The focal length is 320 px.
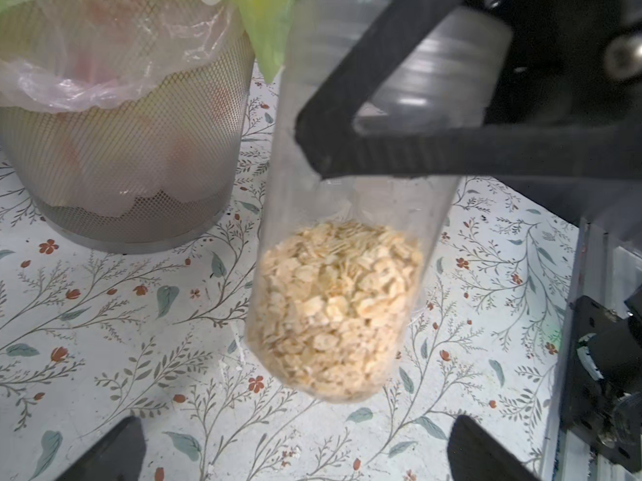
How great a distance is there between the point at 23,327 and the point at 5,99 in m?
0.173

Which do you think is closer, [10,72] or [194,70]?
[10,72]

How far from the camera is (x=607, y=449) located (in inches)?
12.86

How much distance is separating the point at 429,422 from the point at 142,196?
32.3 cm

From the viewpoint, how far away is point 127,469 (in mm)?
81

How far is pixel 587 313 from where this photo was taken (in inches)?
17.49

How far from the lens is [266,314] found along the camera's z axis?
0.388ft

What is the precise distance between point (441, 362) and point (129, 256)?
336 millimetres

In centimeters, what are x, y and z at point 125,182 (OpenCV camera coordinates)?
(-16.6, -4.5, 26.2)

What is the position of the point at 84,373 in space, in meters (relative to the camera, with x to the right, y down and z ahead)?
(-0.187, 0.099, 0.239)

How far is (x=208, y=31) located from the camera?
0.651ft

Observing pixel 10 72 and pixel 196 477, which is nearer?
pixel 10 72

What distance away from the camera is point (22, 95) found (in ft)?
0.559

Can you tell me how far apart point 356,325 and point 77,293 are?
0.287 meters

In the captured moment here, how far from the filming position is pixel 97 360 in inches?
9.72

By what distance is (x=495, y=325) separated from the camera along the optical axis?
1.308ft

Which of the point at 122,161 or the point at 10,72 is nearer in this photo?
the point at 10,72

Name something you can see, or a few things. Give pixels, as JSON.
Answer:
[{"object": "grey mesh bin", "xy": [143, 175]}, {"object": "narrow clear glass jar", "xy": [358, 230]}]
